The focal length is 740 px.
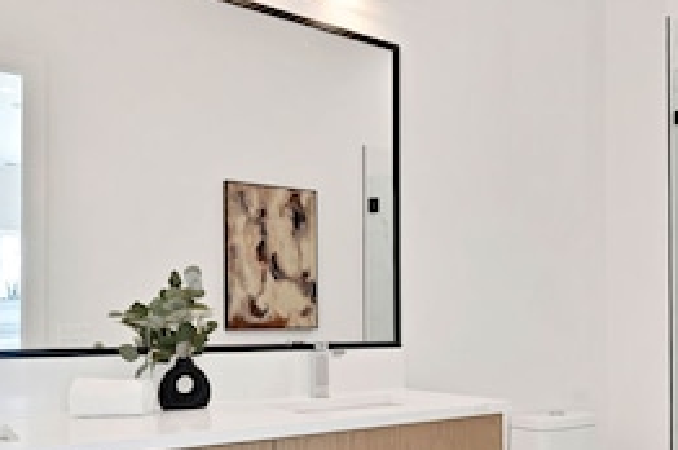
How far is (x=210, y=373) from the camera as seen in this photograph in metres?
2.02

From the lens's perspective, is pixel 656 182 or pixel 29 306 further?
pixel 656 182

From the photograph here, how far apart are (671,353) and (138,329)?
2.02 metres

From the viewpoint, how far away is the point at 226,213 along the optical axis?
7.01ft

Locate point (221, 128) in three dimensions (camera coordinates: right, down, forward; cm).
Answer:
(-31, -25, 217)

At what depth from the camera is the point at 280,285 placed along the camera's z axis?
219cm

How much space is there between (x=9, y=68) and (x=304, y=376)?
1076 mm

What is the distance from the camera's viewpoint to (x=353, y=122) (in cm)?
241

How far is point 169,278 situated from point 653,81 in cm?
208

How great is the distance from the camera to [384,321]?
92.9 inches

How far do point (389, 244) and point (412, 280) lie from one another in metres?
0.15

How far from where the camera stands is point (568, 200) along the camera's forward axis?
115 inches

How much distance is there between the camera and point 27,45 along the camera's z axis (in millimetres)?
1946

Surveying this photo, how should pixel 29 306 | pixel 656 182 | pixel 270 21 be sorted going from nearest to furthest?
pixel 29 306 < pixel 270 21 < pixel 656 182

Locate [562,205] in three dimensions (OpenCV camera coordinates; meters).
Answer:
(0.90, -0.07, 2.90)

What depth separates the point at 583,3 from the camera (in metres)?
3.09

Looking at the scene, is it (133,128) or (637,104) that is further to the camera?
(637,104)

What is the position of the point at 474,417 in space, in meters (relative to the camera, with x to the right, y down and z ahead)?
(0.37, 0.52, 1.89)

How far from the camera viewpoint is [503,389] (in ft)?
8.53

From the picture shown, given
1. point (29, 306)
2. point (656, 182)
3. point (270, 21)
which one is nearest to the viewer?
point (29, 306)

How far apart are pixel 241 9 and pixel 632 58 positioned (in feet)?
5.48

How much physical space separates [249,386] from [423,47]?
4.24ft
